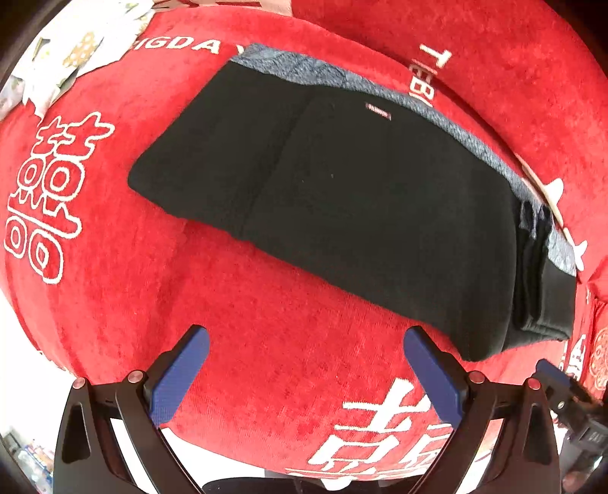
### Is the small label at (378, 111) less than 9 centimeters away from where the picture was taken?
No

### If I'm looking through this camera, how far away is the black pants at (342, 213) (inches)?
5.3 inches

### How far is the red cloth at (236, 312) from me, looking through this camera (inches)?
5.9 inches

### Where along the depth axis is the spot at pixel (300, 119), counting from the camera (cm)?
14.6 centimeters

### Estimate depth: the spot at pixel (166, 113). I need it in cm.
15.5 centimeters

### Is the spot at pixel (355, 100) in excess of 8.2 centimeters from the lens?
Yes

